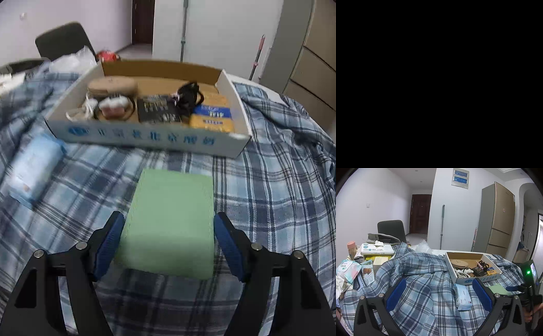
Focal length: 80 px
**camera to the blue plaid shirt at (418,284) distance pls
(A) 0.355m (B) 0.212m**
B

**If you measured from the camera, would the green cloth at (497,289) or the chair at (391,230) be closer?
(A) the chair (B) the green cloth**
B

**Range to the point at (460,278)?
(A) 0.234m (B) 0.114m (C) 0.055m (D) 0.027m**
A

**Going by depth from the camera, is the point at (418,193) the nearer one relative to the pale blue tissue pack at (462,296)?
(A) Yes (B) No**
B

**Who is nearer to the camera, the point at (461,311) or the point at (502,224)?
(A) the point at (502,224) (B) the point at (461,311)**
B

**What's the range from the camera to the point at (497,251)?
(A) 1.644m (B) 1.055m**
B

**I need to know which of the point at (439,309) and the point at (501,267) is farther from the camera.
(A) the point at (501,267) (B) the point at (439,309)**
A

